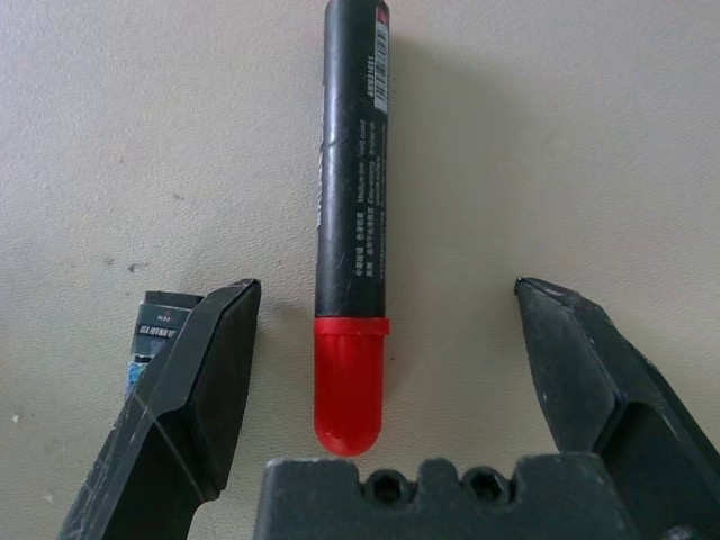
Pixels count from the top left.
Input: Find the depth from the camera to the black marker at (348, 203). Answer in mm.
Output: 105 mm
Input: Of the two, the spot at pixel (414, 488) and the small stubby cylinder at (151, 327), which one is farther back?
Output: the small stubby cylinder at (151, 327)
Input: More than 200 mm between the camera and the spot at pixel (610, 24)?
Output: nope
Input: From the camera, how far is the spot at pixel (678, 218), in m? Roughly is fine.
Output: 0.11 m
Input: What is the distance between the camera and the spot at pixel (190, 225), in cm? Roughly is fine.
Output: 12 cm
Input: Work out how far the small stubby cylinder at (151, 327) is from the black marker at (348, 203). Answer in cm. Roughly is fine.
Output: 6 cm
